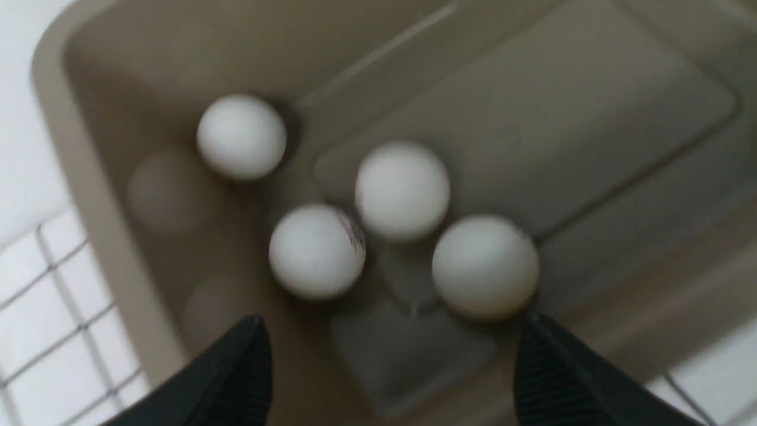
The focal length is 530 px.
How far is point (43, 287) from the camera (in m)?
0.26
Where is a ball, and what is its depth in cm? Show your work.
Pixel: (485, 264)
Edges: (432, 268), (539, 268)
Apparent size = 539 - 432 = 107 px
Real size ≈ 3.9 cm
Depth = focal length · real size / apparent size = 530 · 3.9 / 107 = 19.3 cm
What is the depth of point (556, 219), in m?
0.22
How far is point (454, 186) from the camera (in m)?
0.24
